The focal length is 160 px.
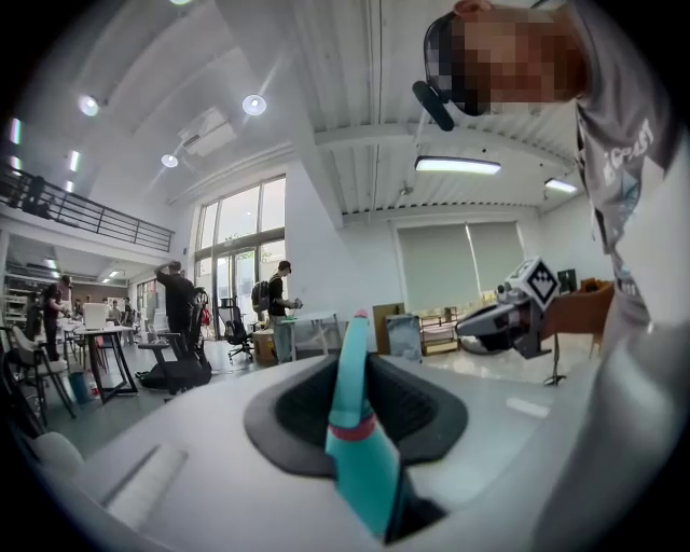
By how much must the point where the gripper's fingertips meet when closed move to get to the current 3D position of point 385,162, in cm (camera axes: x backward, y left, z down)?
(-177.0, -48.1, -157.1)

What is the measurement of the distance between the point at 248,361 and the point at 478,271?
494.5 cm

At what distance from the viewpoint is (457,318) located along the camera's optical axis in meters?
3.019

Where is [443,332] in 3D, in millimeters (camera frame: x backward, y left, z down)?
(-2724, -1796, 1082)

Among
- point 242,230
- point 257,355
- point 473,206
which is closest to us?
point 257,355

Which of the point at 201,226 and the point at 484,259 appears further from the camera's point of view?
the point at 201,226

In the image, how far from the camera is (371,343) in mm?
2997

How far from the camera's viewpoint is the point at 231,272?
3833mm

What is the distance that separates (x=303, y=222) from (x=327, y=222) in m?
0.545

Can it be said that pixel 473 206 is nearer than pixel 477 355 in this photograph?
No

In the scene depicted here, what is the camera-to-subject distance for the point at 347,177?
214.9cm

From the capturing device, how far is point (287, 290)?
3280 millimetres

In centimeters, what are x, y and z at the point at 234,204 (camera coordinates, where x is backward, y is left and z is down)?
(-415.4, 352.1, -220.4)

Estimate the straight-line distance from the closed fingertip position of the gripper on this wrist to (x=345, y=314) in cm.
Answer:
310.1

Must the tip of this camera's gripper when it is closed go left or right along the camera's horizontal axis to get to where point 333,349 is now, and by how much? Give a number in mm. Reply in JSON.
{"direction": "left", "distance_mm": 289}

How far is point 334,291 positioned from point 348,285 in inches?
12.12

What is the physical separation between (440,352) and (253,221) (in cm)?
534.9

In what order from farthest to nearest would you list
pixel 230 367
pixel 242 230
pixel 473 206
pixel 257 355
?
pixel 242 230 → pixel 473 206 → pixel 257 355 → pixel 230 367

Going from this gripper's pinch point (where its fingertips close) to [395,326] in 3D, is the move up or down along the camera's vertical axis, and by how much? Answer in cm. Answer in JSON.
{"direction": "down", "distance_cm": 75.6}

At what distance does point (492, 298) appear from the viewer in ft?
9.883

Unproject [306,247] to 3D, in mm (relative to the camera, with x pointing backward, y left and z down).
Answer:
(-3352, 893, -601)

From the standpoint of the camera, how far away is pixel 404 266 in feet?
10.466

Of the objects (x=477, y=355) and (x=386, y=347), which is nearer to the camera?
(x=477, y=355)

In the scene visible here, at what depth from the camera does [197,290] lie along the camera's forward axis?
1086 millimetres

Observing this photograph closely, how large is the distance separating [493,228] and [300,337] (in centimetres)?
516.5

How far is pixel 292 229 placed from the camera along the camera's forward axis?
3.438 metres

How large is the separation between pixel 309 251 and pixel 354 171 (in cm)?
183.6
